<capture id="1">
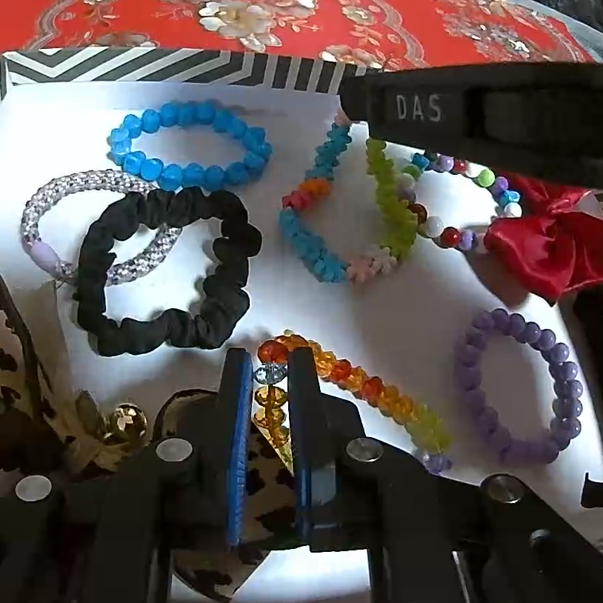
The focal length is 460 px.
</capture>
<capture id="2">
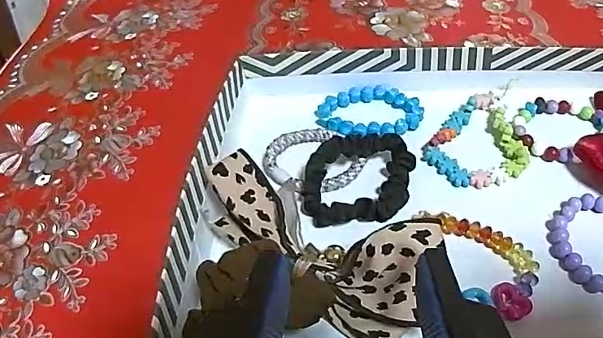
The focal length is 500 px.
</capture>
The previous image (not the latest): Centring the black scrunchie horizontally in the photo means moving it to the right.
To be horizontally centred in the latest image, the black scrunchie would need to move left.
